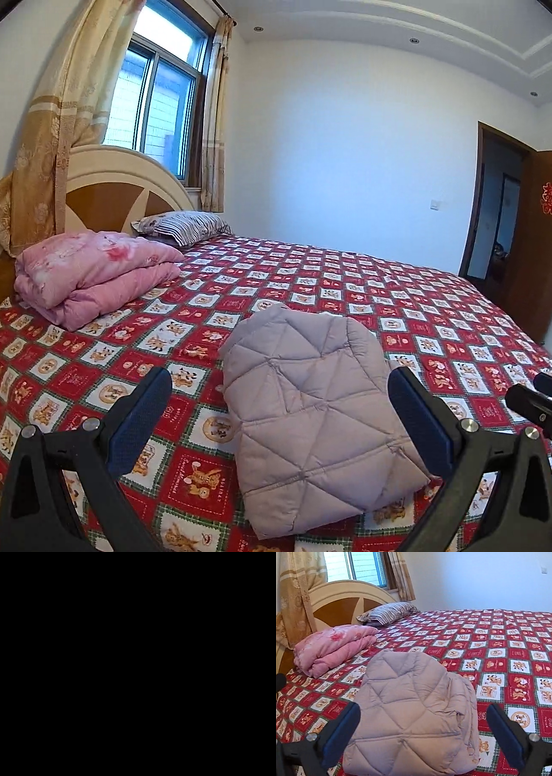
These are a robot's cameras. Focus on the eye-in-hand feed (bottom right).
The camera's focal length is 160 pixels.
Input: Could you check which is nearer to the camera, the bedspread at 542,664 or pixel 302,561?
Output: the bedspread at 542,664
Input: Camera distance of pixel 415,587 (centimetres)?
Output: 228.9 centimetres
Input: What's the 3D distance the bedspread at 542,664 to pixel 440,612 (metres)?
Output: 1.195 metres
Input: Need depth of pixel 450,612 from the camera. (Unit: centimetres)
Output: 145.2 centimetres
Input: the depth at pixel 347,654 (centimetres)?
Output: 84.7 centimetres
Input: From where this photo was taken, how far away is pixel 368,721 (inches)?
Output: 11.3 inches
